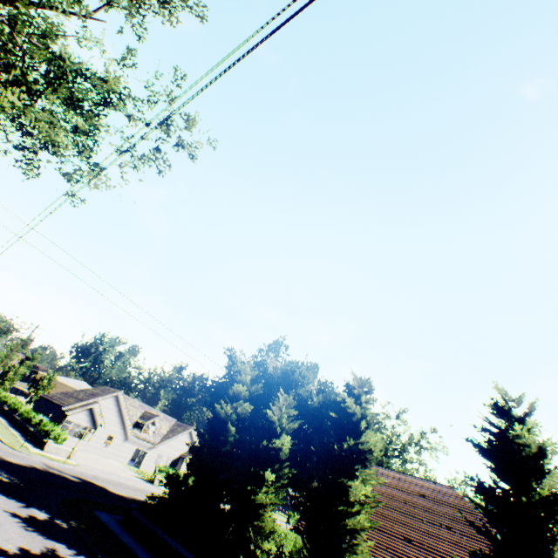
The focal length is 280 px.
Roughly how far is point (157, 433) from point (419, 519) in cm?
4253

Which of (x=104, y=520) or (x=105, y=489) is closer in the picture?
(x=104, y=520)

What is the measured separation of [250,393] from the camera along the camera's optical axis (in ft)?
65.9

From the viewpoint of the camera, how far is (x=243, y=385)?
19.9m

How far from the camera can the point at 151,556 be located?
1317 centimetres

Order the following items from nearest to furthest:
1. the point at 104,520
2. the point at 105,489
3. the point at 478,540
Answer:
the point at 478,540 < the point at 104,520 < the point at 105,489

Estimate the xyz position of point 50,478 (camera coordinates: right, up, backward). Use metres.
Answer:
(-15.33, -13.34, -18.69)

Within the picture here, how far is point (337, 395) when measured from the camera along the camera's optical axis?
20.3 metres

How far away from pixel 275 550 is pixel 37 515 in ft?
36.0

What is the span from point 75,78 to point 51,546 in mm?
19724

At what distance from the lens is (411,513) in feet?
48.2

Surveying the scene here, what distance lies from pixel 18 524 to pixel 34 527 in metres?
0.62

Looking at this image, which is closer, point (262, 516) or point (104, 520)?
point (262, 516)

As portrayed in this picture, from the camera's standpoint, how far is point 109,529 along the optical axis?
14.2 m

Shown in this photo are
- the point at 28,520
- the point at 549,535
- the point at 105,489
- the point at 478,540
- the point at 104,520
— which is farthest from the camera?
the point at 105,489

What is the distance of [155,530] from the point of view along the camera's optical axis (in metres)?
14.4

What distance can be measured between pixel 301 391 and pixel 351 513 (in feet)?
33.5

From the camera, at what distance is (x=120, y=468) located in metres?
34.0

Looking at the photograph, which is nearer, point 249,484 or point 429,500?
point 249,484

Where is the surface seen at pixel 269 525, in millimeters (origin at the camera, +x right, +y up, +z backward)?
(-451, -12132, -13742)

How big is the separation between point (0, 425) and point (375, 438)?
3660cm

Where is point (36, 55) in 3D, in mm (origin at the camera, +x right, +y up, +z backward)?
(-8866, 8166, -10188)

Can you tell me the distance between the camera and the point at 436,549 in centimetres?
1253
